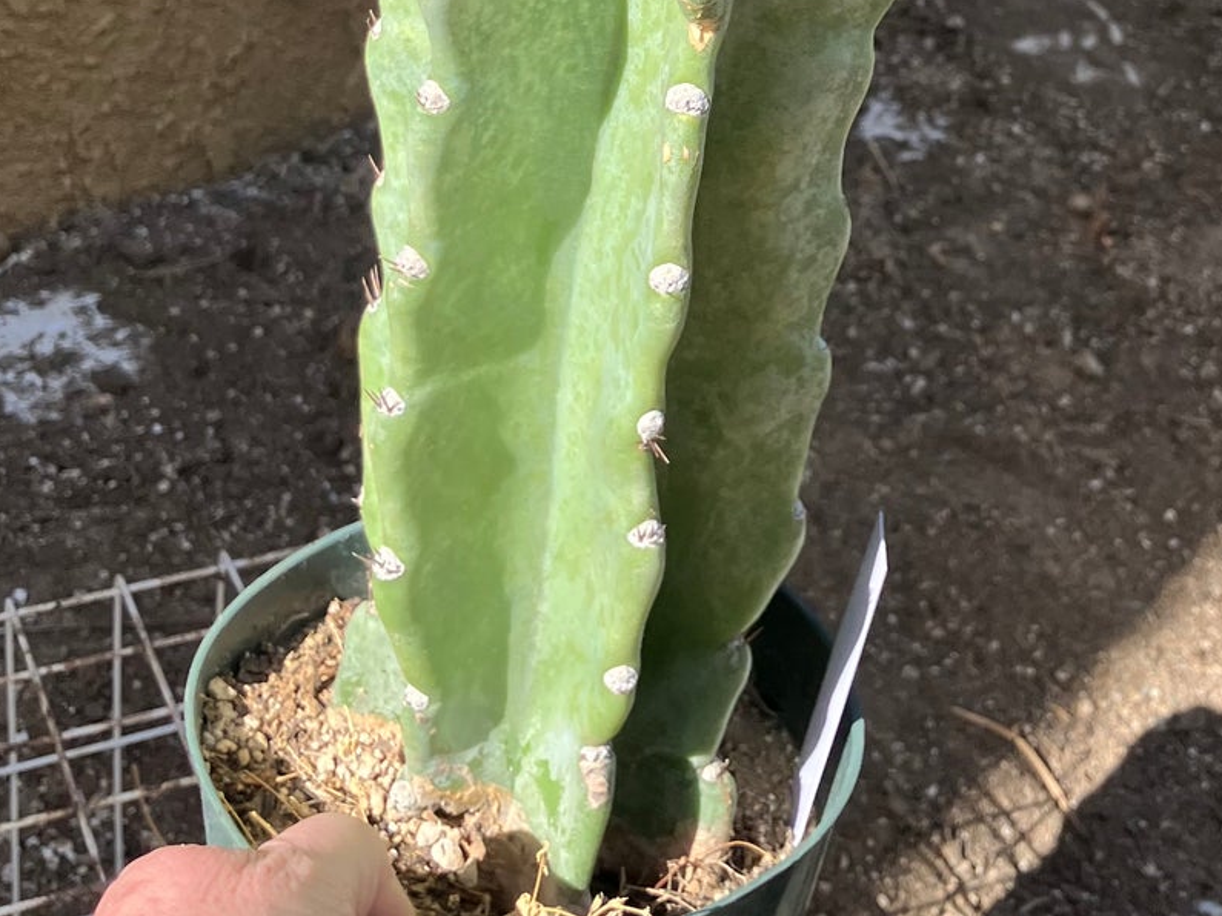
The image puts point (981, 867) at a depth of 96cm.
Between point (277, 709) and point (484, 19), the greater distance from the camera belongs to point (277, 709).
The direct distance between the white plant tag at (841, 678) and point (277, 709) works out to 14cm.
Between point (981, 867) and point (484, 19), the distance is 46cm.
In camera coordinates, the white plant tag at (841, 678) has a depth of 70cm.
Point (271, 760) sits 70cm from the camera.
